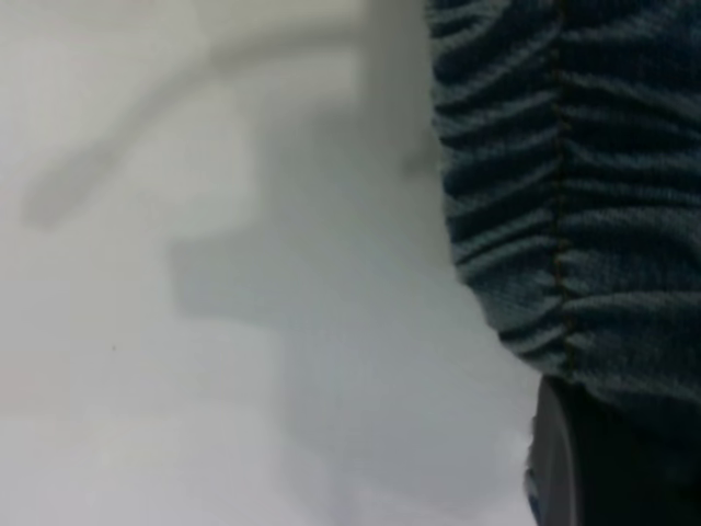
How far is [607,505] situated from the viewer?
8.6cm

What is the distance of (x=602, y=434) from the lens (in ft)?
0.341

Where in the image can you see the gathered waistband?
(559, 185)

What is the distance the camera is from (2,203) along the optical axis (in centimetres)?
24.6

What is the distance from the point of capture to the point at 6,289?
0.255m

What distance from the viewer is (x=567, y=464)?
109mm
